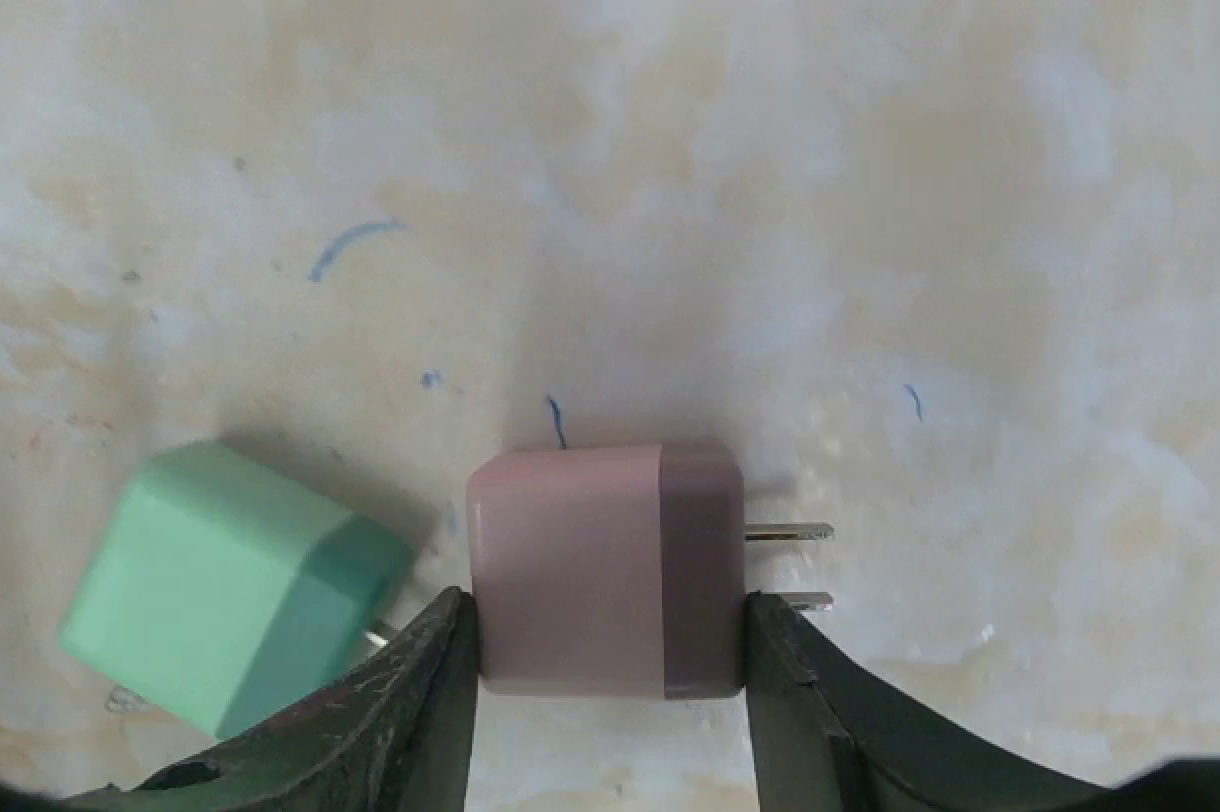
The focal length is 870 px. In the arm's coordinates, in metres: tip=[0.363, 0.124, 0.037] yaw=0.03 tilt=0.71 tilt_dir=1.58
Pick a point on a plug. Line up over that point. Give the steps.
Plug: at (607, 529)
Going straight down, the gripper lands at: (623, 605)
Error right in the picture: about -0.003 m
Error up in the picture: about 0.014 m
Picture right, in the arm's axes = (cos(yaw), sin(yaw)) = (cos(0.03), sin(0.03)) = (1.000, 0.030)
Picture up, in the arm's axes = (-sin(yaw), cos(yaw)) = (-0.030, 1.000)
Move = error right * picture right + error up * picture up = -0.003 * (1.000, 0.030) + 0.014 * (-0.030, 1.000) = (-0.003, 0.014) m
Target = tip + move = (0.363, 0.124) + (-0.003, 0.014) = (0.360, 0.138) m
Distance to move = sqrt((-0.003)^2 + 0.014^2) = 0.014 m
Lined up already (within 0.02 m)? 0.014 < 0.02, so yes
